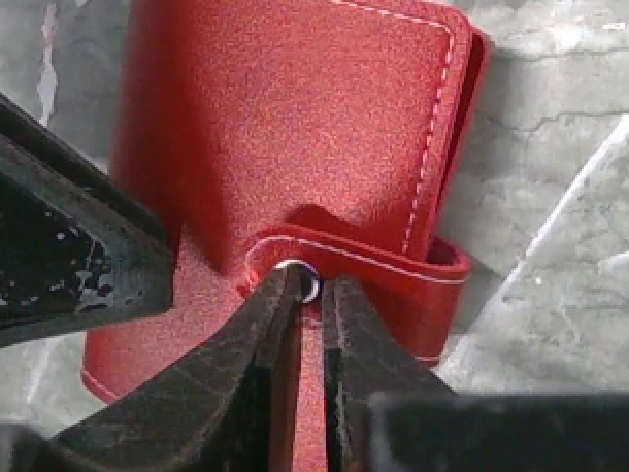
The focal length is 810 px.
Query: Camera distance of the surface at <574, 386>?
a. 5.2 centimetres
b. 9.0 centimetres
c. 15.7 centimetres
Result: c
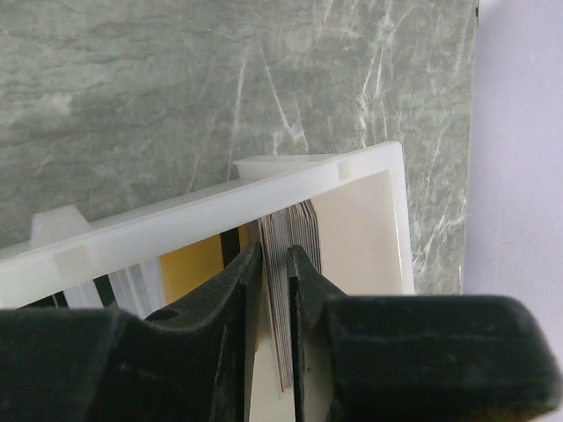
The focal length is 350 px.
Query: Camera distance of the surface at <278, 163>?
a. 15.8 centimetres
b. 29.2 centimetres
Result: a
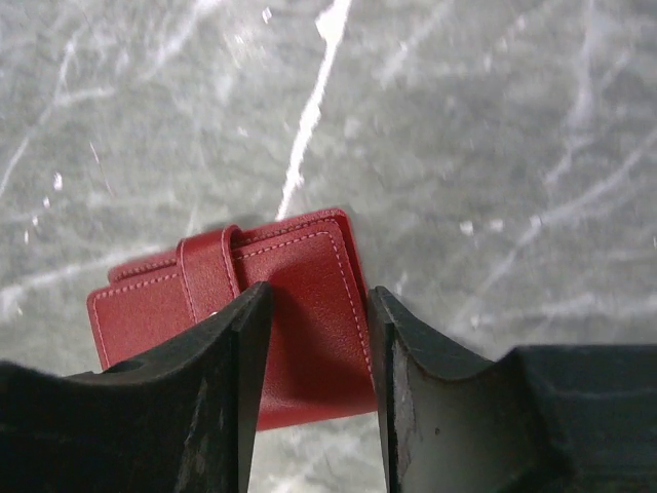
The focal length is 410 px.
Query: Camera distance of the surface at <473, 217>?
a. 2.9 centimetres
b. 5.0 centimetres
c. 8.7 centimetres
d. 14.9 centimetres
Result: d
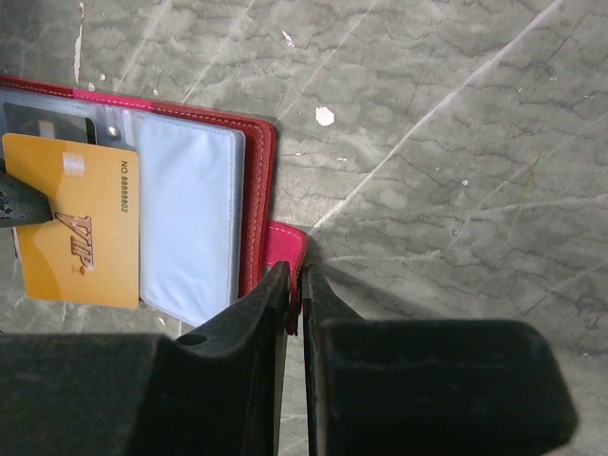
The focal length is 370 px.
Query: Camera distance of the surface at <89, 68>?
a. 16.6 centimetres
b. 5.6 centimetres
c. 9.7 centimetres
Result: a
